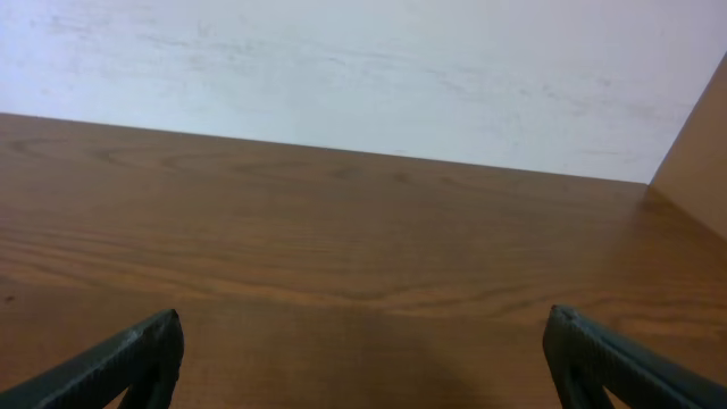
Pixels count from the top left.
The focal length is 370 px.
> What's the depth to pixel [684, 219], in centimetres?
~54.4 centimetres
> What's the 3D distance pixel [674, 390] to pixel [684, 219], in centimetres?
~65.2 centimetres
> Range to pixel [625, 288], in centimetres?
~38.6 centimetres
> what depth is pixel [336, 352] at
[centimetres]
~27.9 centimetres
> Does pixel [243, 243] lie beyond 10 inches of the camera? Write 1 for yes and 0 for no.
1
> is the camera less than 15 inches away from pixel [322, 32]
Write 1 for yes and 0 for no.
0
